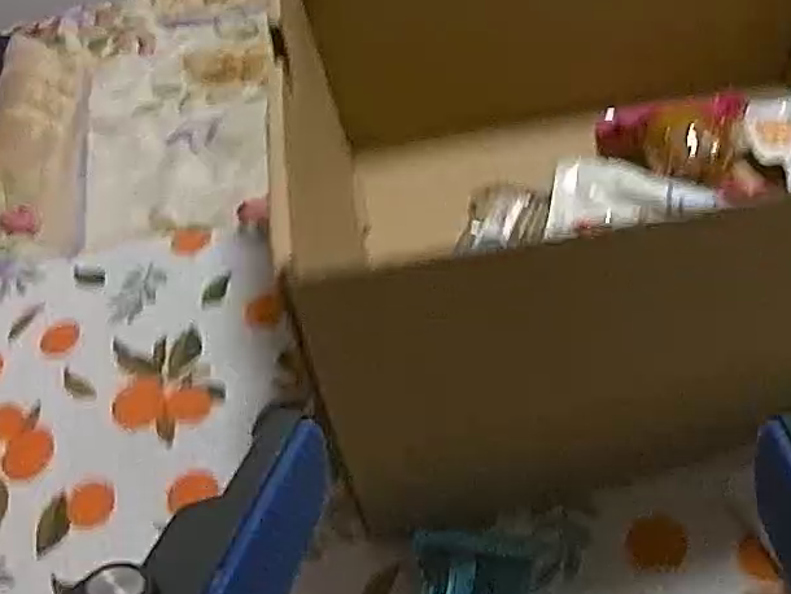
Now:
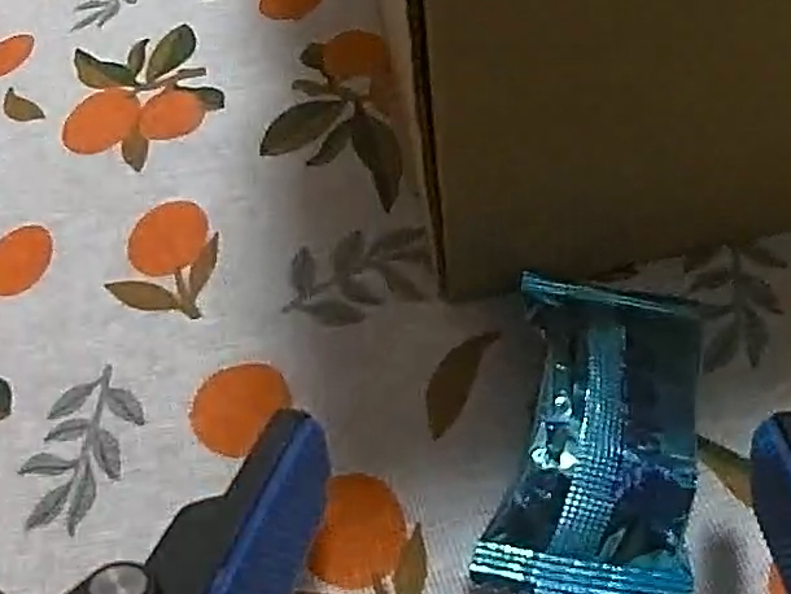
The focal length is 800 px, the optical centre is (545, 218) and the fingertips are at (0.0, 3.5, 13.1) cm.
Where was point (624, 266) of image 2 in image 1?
[489, 516]
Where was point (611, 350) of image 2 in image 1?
[464, 580]
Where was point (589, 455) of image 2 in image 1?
out of view
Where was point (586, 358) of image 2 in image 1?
[448, 585]
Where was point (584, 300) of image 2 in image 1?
[452, 547]
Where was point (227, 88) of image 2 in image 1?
[226, 384]
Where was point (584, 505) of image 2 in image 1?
out of view
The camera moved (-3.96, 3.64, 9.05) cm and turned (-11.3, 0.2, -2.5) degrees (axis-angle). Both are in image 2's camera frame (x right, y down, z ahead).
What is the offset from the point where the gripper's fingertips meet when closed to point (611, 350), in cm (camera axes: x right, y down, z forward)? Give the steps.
Same point in image 1: (464, 580)
Lens distortion: too large to triangulate
Estimated depth: about 13.8 cm
Right of the camera = (x - centre x) * depth / focal length = (611 - 545) * 13.8 / 800 = 1.1 cm
Down from the camera = (y - centre y) * depth / focal length = (350 - 218) * 13.8 / 800 = 2.3 cm
Offset = (right, down, depth) - fingertips = (1.1, 2.3, 13.8) - (0.0, 3.5, 13.1) = (1.1, -1.2, 0.7) cm
Between the fingers? maybe
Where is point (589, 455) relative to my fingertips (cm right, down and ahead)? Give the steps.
Same point in image 1: out of view, so can't triangulate
Estimated depth: about 12.3 cm
Right of the camera: about 0.7 cm
Down from the camera: about 3.8 cm
Offset = (right, down, depth) - fingertips = (0.7, 3.8, 12.3) - (0.0, 3.5, 13.1) = (0.7, 0.3, -0.8) cm
Between the fingers? yes
